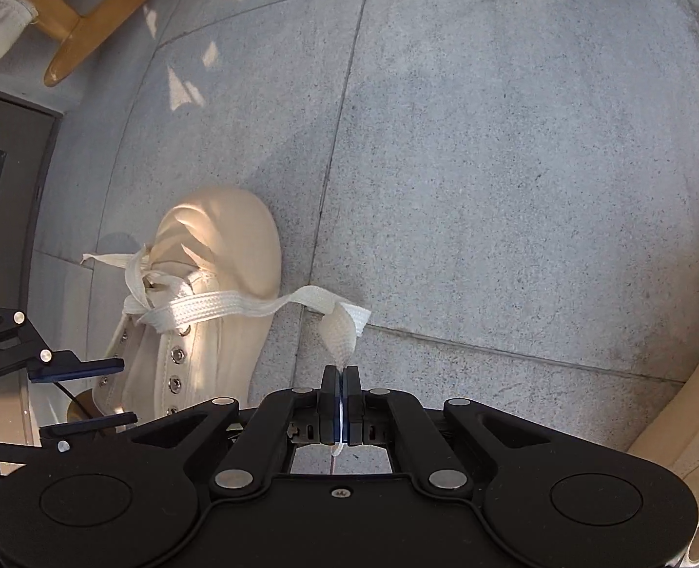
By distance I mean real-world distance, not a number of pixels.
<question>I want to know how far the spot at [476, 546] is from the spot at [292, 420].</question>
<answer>approx. 2.8 in</answer>
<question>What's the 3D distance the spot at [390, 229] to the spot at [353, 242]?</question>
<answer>approx. 1.0 in</answer>
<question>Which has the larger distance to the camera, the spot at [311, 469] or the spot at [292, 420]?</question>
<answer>the spot at [311, 469]</answer>
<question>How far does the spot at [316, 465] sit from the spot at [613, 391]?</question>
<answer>approx. 7.9 in</answer>
